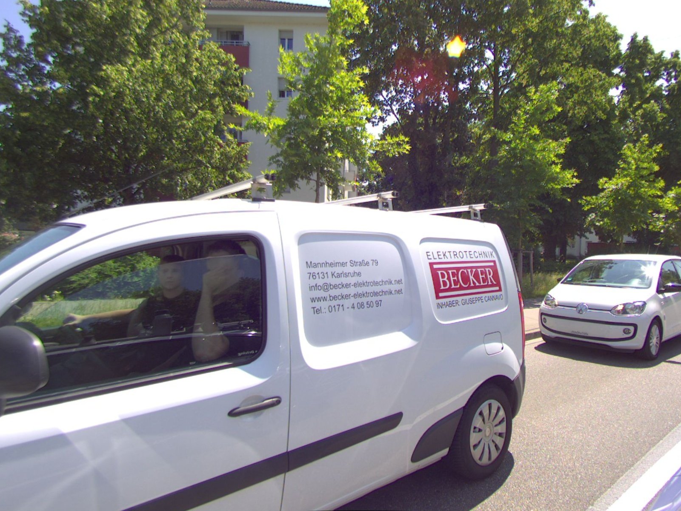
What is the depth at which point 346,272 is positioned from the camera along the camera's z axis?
2.19m

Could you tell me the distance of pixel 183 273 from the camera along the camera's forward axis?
1678mm

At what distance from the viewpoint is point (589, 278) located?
7.89 metres

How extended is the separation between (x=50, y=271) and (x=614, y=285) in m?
7.05

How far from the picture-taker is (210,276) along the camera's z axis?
1.83 metres

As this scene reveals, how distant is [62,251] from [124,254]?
0.63ft

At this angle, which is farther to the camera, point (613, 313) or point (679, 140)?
point (679, 140)

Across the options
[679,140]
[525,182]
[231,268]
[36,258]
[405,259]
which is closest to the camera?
[36,258]

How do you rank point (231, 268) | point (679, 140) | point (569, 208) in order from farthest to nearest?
point (679, 140)
point (569, 208)
point (231, 268)

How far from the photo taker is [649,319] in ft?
18.5

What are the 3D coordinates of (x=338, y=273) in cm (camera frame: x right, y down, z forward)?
(-1, 9, 219)

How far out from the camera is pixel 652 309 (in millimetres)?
5695

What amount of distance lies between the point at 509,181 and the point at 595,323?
7603 mm

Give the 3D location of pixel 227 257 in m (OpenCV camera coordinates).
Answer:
(-0.48, 0.01, 1.84)

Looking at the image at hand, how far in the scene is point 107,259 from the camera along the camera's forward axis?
1.60 m

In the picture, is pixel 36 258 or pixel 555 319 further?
pixel 555 319

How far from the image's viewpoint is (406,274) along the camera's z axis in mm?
2482

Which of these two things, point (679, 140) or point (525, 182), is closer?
point (525, 182)

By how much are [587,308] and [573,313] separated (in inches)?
8.5

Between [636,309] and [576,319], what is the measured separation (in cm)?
79

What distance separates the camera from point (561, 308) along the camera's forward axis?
21.0 ft

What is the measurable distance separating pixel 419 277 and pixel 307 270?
2.57ft

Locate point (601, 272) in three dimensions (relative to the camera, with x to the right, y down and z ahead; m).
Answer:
(4.94, 0.31, 7.76)
